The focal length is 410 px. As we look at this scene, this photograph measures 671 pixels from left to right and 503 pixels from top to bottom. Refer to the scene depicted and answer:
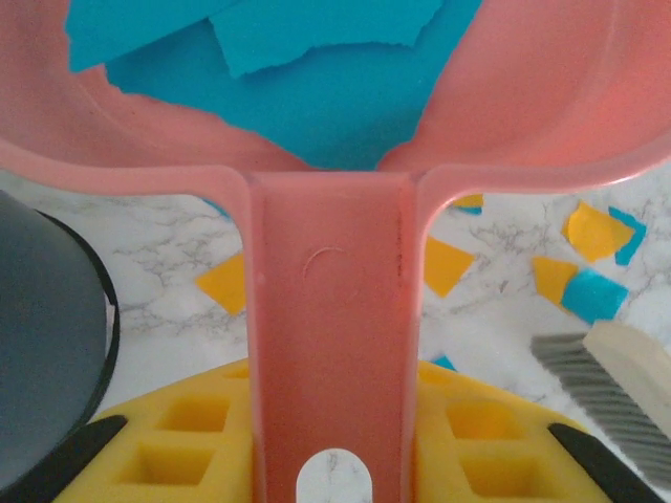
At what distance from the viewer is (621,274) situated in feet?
1.390

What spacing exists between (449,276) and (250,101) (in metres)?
0.333

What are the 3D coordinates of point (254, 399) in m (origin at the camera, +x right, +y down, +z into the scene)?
(-0.013, 0.024, 0.065)

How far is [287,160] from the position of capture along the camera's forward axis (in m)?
0.089

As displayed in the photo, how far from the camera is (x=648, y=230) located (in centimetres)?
44.5

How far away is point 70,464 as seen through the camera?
2.36 inches

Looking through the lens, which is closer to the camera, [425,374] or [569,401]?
[425,374]

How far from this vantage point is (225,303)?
350 millimetres

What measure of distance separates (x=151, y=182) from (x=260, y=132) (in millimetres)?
39

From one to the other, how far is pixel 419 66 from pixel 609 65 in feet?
0.123

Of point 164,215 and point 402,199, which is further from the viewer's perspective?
point 164,215

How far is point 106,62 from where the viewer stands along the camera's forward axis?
0.087 metres

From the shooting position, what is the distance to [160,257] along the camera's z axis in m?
0.352

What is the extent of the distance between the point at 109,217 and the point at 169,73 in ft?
1.015

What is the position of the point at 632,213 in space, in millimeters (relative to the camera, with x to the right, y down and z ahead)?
(329, -40, 448)

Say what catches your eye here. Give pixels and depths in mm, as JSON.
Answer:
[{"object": "dark round bin", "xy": [43, 345], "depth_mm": 228}, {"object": "pink plastic dustpan", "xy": [545, 114], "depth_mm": 86}]

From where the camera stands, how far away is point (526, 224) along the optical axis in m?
0.421

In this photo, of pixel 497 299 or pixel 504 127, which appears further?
pixel 497 299
